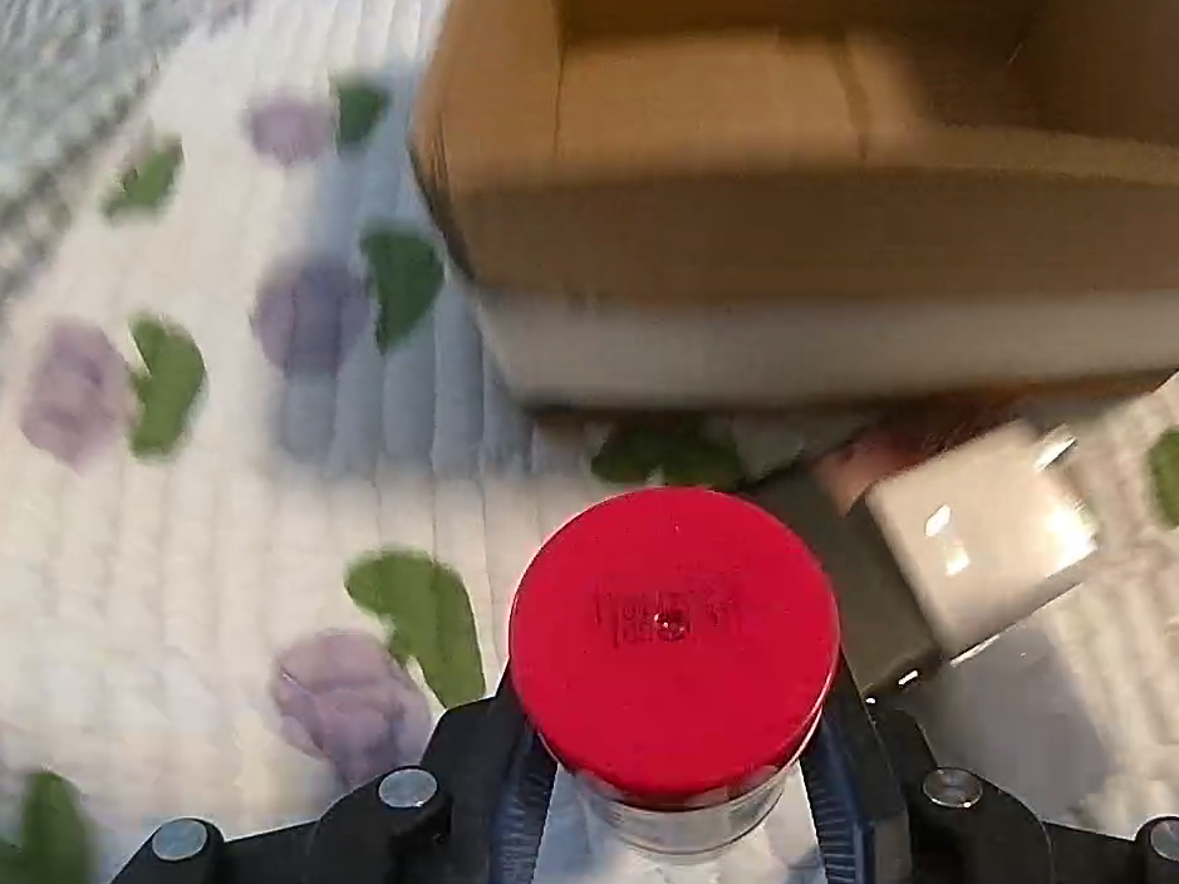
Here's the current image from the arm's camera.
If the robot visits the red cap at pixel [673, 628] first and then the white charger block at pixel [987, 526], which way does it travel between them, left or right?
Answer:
Right.
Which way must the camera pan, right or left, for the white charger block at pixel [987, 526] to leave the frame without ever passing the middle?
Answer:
Left.
